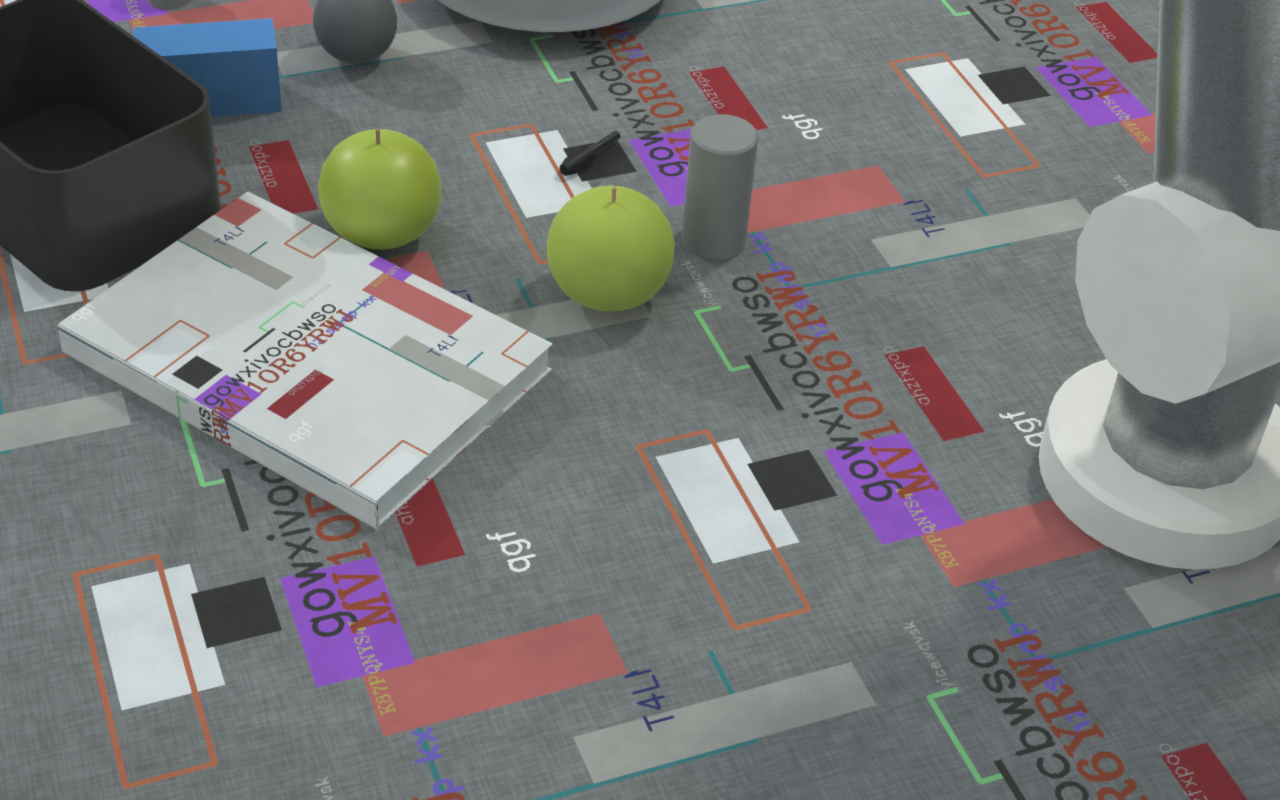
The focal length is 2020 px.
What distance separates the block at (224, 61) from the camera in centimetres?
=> 130.0 cm
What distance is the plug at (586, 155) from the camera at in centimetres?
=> 130.0 cm
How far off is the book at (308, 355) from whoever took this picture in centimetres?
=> 113.0 cm
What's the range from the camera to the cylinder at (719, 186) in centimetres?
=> 120.7 cm
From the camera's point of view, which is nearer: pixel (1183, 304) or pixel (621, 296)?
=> pixel (1183, 304)
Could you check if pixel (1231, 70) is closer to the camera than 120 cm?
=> yes
